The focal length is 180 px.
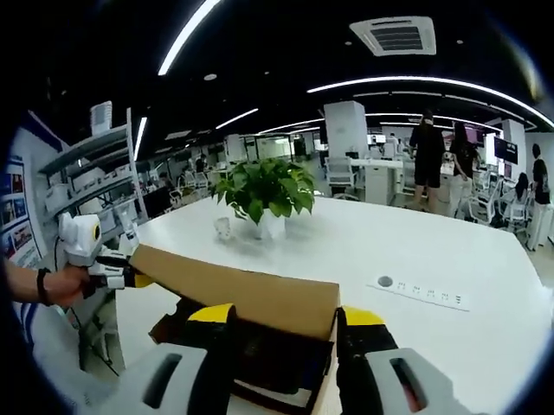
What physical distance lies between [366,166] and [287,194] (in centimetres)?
259.0

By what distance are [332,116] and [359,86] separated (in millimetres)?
1338

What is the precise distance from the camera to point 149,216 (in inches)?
74.31

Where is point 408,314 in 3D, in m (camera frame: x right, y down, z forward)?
(0.259, 0.195, 0.285)

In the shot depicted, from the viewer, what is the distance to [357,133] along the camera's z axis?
451.8 centimetres

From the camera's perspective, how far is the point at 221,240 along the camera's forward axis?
733mm

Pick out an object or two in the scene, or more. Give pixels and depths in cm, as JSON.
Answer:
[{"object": "lid", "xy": [242, 290], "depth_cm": 12.1}]

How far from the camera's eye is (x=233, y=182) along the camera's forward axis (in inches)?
24.59

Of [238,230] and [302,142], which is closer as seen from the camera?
[238,230]

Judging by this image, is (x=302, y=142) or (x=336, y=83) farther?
(x=302, y=142)

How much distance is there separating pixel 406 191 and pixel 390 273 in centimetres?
267.2

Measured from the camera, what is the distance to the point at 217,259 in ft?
1.958

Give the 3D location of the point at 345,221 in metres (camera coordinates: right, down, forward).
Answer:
(0.262, -0.001, 0.760)

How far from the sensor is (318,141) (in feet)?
17.449

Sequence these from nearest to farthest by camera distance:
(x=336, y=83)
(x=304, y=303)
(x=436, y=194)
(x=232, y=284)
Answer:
(x=304, y=303) → (x=232, y=284) → (x=436, y=194) → (x=336, y=83)

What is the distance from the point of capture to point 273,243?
2.179ft

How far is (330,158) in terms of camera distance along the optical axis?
3092 millimetres

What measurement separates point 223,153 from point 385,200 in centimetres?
534.1
